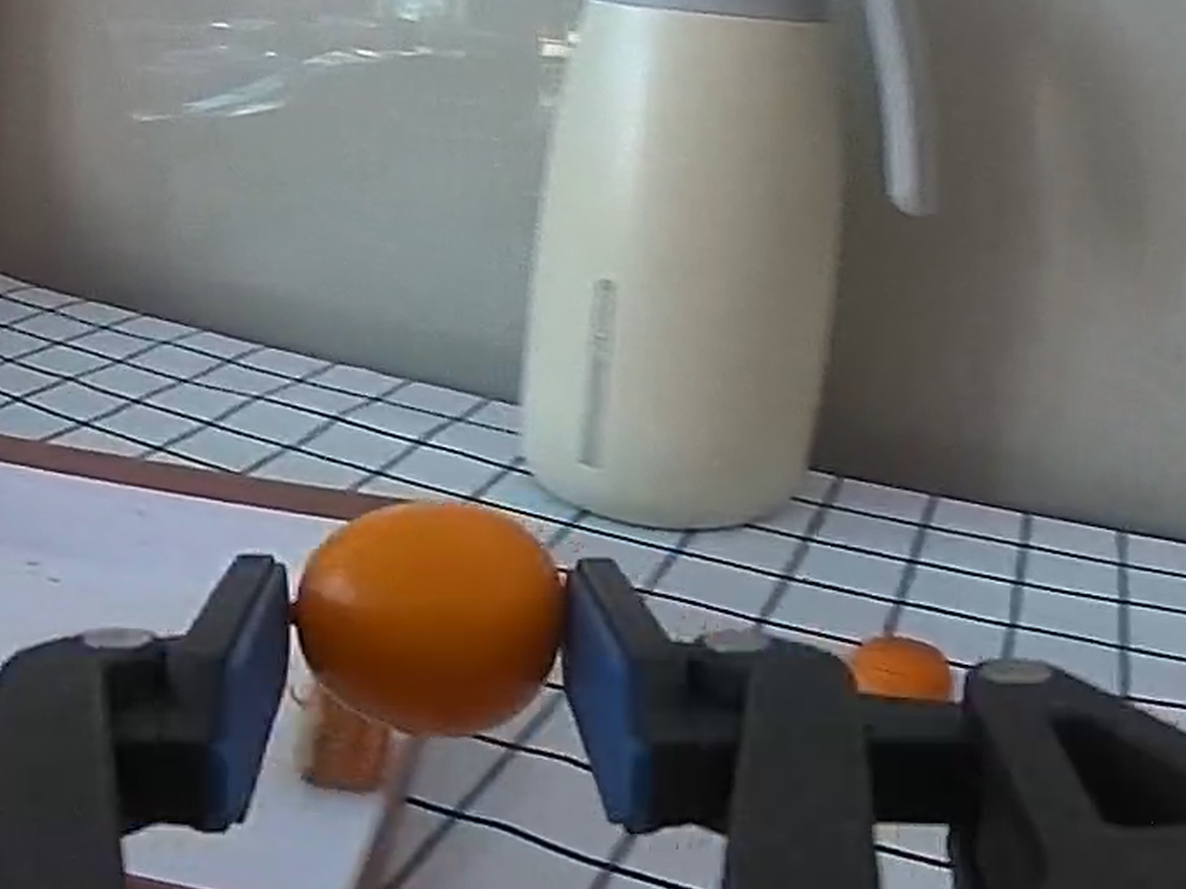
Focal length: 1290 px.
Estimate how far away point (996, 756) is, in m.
0.076
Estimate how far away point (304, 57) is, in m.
0.749
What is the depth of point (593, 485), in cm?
54.3
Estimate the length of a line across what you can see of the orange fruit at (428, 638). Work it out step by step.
Real span ≈ 2.6 cm
Edges: (428, 503), (428, 734)
Apparent span = 734 - 503 = 231 px
